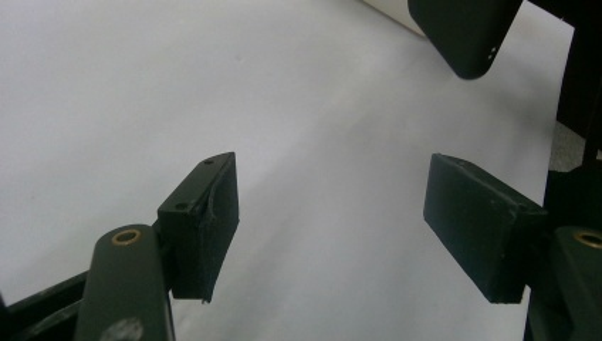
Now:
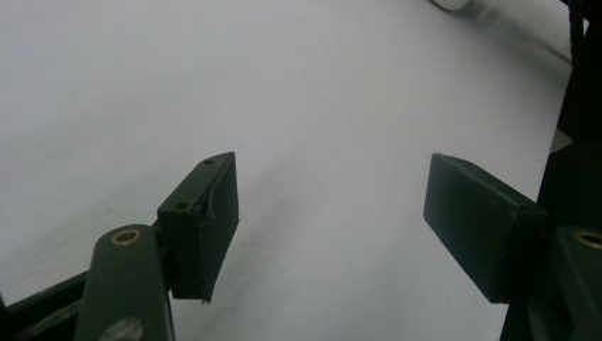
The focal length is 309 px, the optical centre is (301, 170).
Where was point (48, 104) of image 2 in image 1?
[3, 210]
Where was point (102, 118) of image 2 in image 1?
[63, 217]
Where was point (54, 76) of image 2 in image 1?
[10, 175]
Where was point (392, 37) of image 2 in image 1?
[370, 76]
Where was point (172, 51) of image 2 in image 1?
[137, 128]
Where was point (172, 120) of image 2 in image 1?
[139, 207]
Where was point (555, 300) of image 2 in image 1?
on the gripper
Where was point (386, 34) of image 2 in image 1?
[364, 73]
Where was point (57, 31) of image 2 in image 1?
[14, 124]
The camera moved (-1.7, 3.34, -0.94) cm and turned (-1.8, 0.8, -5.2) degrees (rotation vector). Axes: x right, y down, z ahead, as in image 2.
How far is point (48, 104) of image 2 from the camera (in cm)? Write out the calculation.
Match in image 1: (3, 210)
Lens distortion: small
Corrected for the turn = (3, 210) rotated by (1.8, -0.8, 5.2) degrees = (-7, 173)
Parallax in y = 173 − 104 = 69 px
Pixels from centre = 173 − 170 = 3 px
Depth = (focal length × move down − pixels from centre × move ahead) ÷ parallax = (309 × 3.34 − 3 × (-0.94)) ÷ 69 = (1032.06 − (-2.82)) ÷ 69 = 1034.88 ÷ 69 = 15.0 cm
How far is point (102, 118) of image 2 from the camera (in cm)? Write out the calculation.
Match in image 1: (63, 217)
Lens distortion: small
Corrected for the turn = (63, 217) rotated by (1.8, -0.8, 5.2) degrees = (54, 186)
Parallax in y = 186 − 118 = 68 px
Pixels from centre = 186 − 170 = 16 px
Depth = (focal length × move down − pixels from centre × move ahead) ÷ parallax = (309 × 3.34 − 16 × (-0.94)) ÷ 68 = (1032.06 − (-15.04)) ÷ 68 = 1047.1 ÷ 68 = 15.4 cm
